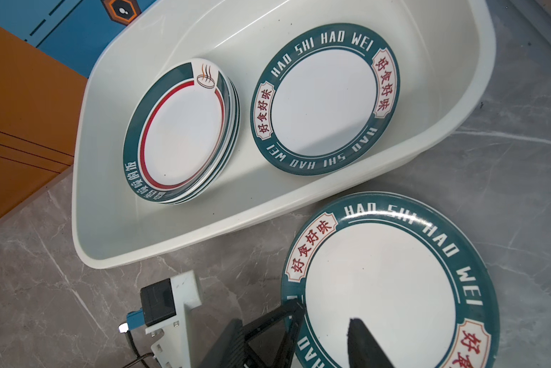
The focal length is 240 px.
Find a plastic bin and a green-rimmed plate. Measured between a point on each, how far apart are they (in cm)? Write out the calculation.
Plastic bin: pixel (82, 208), depth ≈ 30.9 cm
Green-rimmed plate: pixel (386, 283), depth ≈ 22.6 cm
Difference across the image ≈ 36.4 cm
Depth difference = 30.9 - 22.6 = 8.3 cm
Distance = sqrt(difference across the image^2 + depth difference^2) = sqrt(36.4^2 + 8.3^2) = 37.3 cm
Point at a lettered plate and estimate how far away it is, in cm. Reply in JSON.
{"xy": [325, 97], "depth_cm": 29.2}
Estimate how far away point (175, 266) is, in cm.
33.7
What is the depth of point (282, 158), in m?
0.287
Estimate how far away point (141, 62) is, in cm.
38.8
